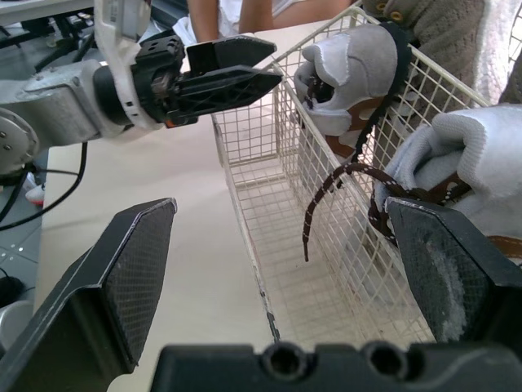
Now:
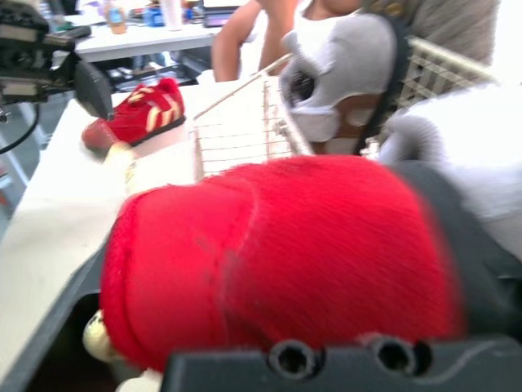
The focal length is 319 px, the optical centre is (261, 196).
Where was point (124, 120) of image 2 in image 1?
hidden
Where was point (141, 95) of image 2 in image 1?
hidden
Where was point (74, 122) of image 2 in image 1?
hidden
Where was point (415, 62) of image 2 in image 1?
[420, 66]
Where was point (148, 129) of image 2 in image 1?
hidden
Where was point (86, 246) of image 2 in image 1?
hidden
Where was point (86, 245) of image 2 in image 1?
hidden
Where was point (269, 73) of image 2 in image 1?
[280, 61]
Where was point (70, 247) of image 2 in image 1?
hidden
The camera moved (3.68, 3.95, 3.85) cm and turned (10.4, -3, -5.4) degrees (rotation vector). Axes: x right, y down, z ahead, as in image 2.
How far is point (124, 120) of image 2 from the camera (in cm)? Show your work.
Same point in image 1: hidden, so can't triangulate
Depth ≈ 44.7 cm
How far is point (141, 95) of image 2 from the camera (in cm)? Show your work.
Same point in image 1: hidden, so can't triangulate
Depth ≈ 46.3 cm
